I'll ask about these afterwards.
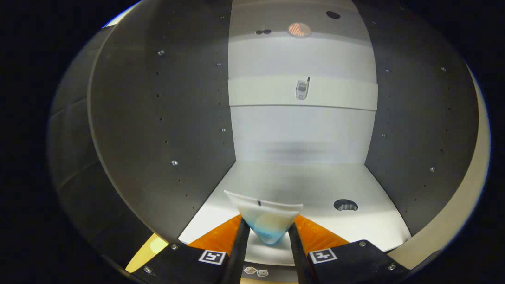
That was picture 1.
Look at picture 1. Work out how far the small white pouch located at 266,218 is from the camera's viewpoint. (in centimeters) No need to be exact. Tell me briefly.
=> Depth: 10 centimetres.
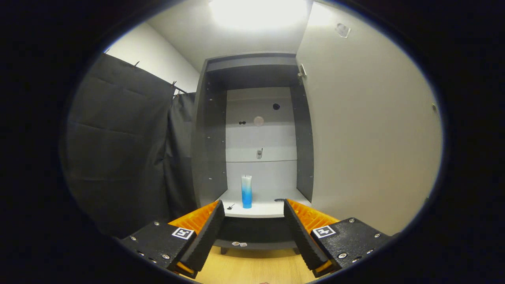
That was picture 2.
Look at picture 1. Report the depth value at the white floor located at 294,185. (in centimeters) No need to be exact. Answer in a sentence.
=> The camera is 27 centimetres from the white floor located at 294,185.
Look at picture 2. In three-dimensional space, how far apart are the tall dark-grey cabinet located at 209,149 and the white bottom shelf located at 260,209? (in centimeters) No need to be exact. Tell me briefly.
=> 29 centimetres
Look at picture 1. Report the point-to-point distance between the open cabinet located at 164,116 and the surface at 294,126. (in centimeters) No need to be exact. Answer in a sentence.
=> I'd say 26 centimetres.
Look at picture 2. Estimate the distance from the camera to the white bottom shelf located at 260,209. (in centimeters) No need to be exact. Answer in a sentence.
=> The white bottom shelf located at 260,209 sits about 37 centimetres away.
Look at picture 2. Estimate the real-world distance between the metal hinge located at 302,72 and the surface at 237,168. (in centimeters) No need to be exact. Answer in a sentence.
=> I get 55 centimetres.
